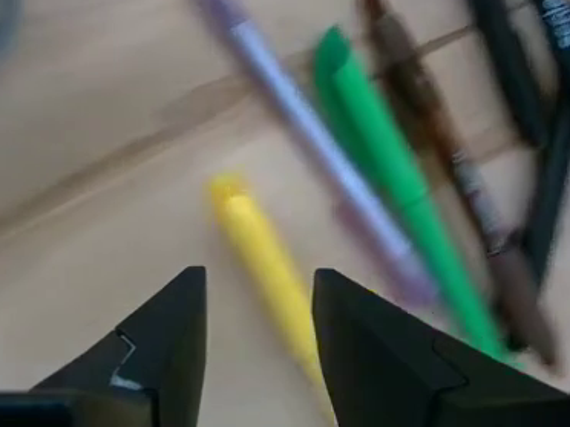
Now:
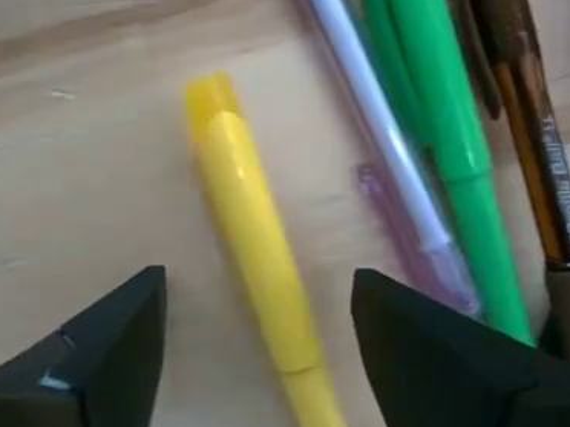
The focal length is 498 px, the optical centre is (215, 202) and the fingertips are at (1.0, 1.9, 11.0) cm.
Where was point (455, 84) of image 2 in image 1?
[390, 139]
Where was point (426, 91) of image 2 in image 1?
[370, 148]
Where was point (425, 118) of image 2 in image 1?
[374, 166]
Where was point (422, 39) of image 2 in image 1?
[360, 113]
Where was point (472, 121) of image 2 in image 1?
[408, 162]
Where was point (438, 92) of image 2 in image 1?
[379, 146]
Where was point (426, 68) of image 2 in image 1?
[367, 132]
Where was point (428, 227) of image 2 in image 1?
[390, 241]
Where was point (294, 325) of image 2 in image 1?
[307, 326]
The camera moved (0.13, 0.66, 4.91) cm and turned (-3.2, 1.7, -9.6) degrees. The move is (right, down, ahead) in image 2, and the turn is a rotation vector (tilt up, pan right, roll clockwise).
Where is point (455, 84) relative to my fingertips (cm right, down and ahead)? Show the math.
Same point in image 1: (390, 139)
Lens distortion: small
With the camera's turn undone = (390, 139) rotated by (3.2, -1.7, 9.6) degrees = (385, 140)
Shift in x = 385 − 455 = -70 px
Pixels from centre = 385 − 215 = 170 px
Depth = (focal length × move right − pixels from centre × move ahead) ÷ shift = (498 × 0.13 − 170 × 4.91) ÷ (-70) = (64.74 − 834.7) ÷ (-70) = -769.96 ÷ (-70) = 11.0 cm
Right of the camera = (x − centre x) × depth ÷ focal length = (455 − 215) × 11.0 ÷ 498 = 5.3 cm
Down from the camera = (y − centre y) × depth ÷ focal length = (84 − 202) × 11.0 ÷ 498 = -2.6 cm
Offset = (right, down, depth) − fingertips = (5.3, -2.6, 11.0) − (1.0, 1.9, 11.0) = (4.3, -4.5, 0.0) cm
Would the fingertips close on that exact spot? no
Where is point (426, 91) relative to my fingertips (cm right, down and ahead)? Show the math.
Same point in image 1: (370, 148)
Lens distortion: small
With the camera's turn undone = (370, 148) rotated by (3.2, -1.7, 9.6) degrees = (364, 146)
Shift in x = 364 − 426 = -62 px
Pixels from centre = 364 − 215 = 149 px
Depth = (focal length × move right − pixels from centre × move ahead) ÷ shift = (498 × 0.13 − 149 × 4.91) ÷ (-62) = (64.74 − 731.59) ÷ (-62) = -666.85 ÷ (-62) = 10.8 cm
Right of the camera = (x − centre x) × depth ÷ focal length = (426 − 215) × 10.8 ÷ 498 = 4.6 cm
Down from the camera = (y − centre y) × depth ÷ focal length = (91 − 202) × 10.8 ÷ 498 = -2.4 cm
Offset = (right, down, depth) − fingertips = (4.6, -2.4, 10.8) − (1.0, 1.9, 11.0) = (3.6, -4.3, -0.2) cm
Would the fingertips close on that exact spot? no
